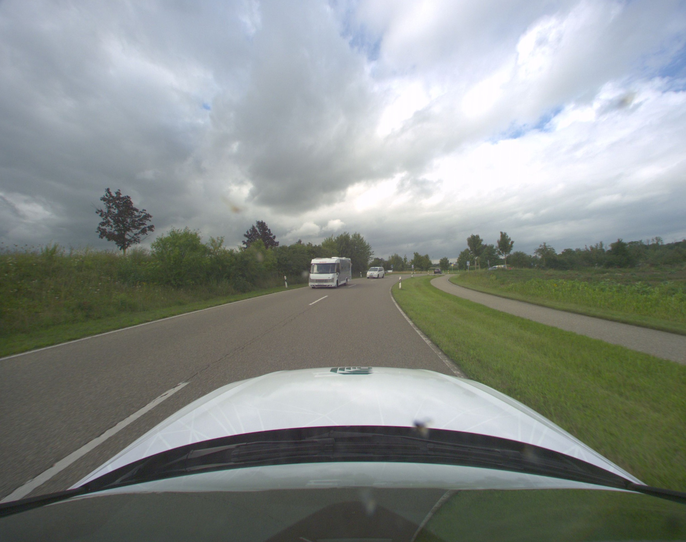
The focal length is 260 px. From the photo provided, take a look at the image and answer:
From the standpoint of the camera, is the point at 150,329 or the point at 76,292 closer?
the point at 150,329

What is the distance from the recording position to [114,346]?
5.09m

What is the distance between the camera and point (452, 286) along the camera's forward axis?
23.8 metres

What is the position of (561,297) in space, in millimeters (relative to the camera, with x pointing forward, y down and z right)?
(11899, 1263, 9902)

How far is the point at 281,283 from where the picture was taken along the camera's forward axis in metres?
24.4

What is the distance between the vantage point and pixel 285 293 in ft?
55.5

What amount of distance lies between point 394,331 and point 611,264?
222 ft

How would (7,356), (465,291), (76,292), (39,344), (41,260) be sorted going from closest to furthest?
(7,356)
(39,344)
(76,292)
(41,260)
(465,291)

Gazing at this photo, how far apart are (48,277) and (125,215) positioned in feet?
28.9

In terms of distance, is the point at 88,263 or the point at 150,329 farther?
the point at 88,263

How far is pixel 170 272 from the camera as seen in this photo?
13.8 metres

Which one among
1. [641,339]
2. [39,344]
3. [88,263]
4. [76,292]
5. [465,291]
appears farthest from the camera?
[465,291]

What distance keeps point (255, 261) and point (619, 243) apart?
70099mm

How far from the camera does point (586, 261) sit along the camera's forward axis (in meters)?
49.4

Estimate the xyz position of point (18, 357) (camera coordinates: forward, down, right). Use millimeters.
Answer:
(4473, 1515, -5746)

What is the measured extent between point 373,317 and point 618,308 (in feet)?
28.7

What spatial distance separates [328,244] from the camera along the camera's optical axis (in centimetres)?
4579

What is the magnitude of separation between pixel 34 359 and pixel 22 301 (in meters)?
5.59

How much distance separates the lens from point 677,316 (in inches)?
284

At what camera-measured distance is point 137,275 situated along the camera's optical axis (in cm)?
1195

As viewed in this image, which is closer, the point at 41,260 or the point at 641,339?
the point at 641,339

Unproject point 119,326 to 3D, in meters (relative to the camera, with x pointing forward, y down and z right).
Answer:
(6.79, 1.50, -6.03)

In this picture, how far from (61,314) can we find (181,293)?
18.1ft
